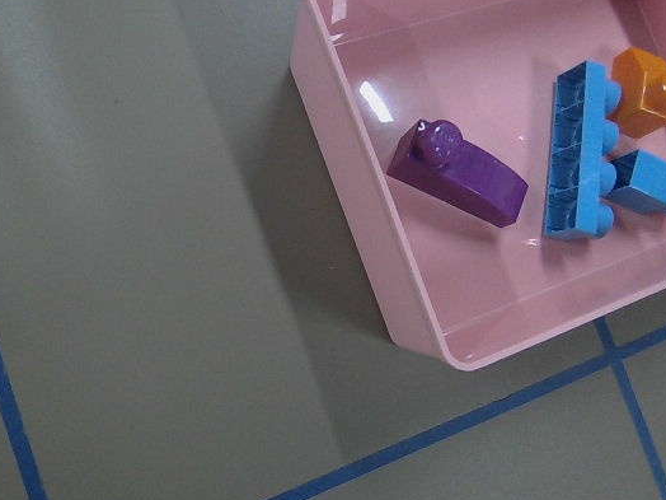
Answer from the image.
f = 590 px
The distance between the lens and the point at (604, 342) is 17.7 inches.
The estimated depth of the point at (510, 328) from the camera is 15.2 inches.
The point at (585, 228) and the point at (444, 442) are 7.0 inches apart.
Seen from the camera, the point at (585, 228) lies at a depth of 16.5 inches.
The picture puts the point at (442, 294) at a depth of 16.7 inches.
